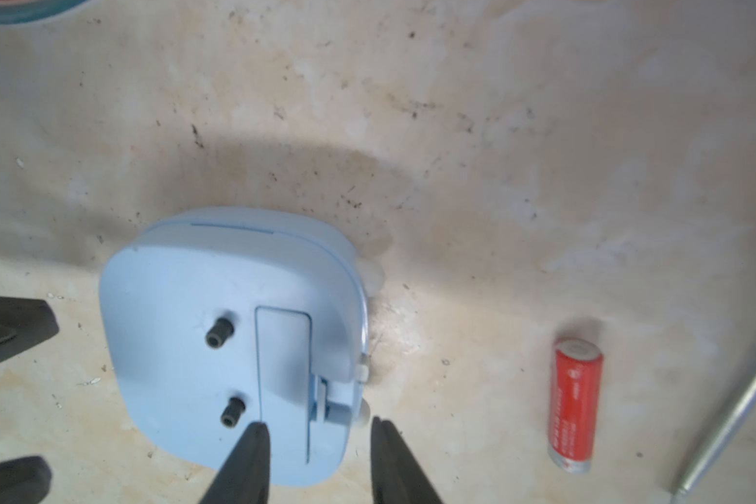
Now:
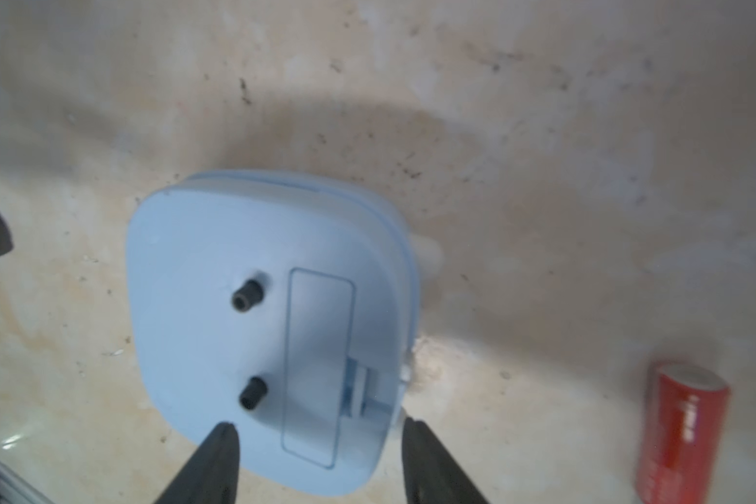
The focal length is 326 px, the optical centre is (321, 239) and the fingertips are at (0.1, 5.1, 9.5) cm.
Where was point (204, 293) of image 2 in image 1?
[179, 332]
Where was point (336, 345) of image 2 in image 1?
[300, 367]
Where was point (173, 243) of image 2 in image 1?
[144, 291]
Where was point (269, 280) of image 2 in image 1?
[237, 317]
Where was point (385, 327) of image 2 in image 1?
[339, 348]
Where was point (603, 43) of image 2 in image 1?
[495, 95]
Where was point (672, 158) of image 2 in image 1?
[553, 184]
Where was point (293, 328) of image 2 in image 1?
[262, 355]
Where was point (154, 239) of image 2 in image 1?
[126, 288]
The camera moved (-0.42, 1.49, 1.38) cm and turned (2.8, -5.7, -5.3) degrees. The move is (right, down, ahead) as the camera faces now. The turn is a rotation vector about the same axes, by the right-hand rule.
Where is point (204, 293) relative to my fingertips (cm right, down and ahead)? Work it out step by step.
Match in image 1: (179, 332)
Lens distortion: small, but non-square pixels can throw off triangulation
Depth: about 9.5 cm
Right of the camera: about -3.4 cm
Down from the camera: about 1.4 cm
From the fingertips = (right, down, depth) - fingertips = (-3.4, 1.4, 9.5) - (0.1, 5.1, 9.5) = (-3.5, -3.7, 0.0) cm
Between the fingers? no
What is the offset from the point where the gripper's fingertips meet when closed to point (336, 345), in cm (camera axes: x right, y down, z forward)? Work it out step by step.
Match in image 1: (300, 367)
Lens distortion: small, but non-square pixels can throw off triangulation
Depth: about 8.5 cm
Right of the camera: about 0.4 cm
Down from the camera: about 2.6 cm
From the fingertips = (right, down, depth) - fingertips = (0.4, 2.6, 8.5) - (0.1, 5.1, 9.5) = (0.3, -2.5, -1.0) cm
Between the fingers? no
